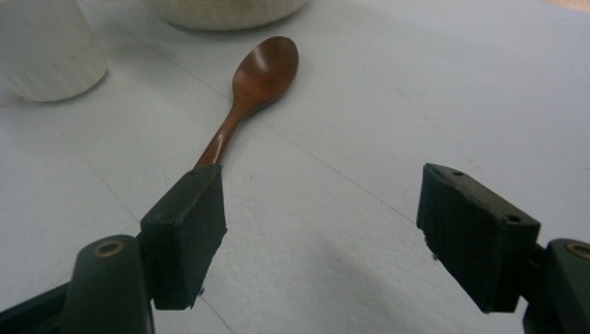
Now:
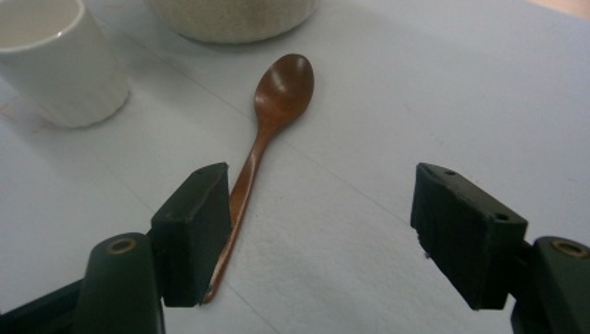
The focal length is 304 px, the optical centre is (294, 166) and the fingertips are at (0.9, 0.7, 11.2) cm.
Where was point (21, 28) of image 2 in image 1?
out of view
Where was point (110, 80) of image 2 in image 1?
[83, 52]
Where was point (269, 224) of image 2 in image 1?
[233, 204]
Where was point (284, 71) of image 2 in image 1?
[268, 53]
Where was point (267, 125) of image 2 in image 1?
[243, 102]
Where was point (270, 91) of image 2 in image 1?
[251, 71]
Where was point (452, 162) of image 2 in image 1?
[450, 146]
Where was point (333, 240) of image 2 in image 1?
[305, 223]
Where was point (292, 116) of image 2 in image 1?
[272, 95]
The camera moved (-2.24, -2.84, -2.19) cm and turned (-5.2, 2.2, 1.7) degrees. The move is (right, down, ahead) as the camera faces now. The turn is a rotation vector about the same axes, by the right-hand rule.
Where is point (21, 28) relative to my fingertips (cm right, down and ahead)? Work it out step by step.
In image 1: out of view, so can't triangulate
Estimated depth ≈ 19.6 cm
Right of the camera = (x − centre x) × depth / focal length = (21 − 294) × 19.6 / 304 = -17.6 cm
Down from the camera = (y − centre y) × depth / focal length = (28 − 166) × 19.6 / 304 = -8.9 cm
From the fingertips = (right, down, depth) − fingertips = (-17.6, -8.9, 19.6) − (0.9, 0.7, 11.2) = (-18.5, -9.6, 8.4) cm
Is that point where the fingertips would close? no
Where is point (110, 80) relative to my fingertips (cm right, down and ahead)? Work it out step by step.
In image 1: (83, 52)
Lens distortion: small
Corrected for the turn = (83, 52) rotated by (5.2, -2.2, -1.7) degrees = (52, 22)
Shift in x = 52 − 110 = -58 px
Pixels from centre = 52 − 294 = -242 px
Depth = (focal length × move right − pixels from centre × move ahead) / shift = (304 × (-2.24) − (-242) × (-2.19)) / (-58) = (-680.96 − 529.98) / (-58) = -1210.94 / (-58) = 20.9 cm
Right of the camera ≈ -12.8 cm
Down from the camera ≈ -6.0 cm
From the fingertips = (right, down, depth) − fingertips = (-12.8, -6.0, 20.9) − (0.9, 0.7, 11.2) = (-13.7, -6.7, 9.7) cm
Is that point where the fingertips would close? no
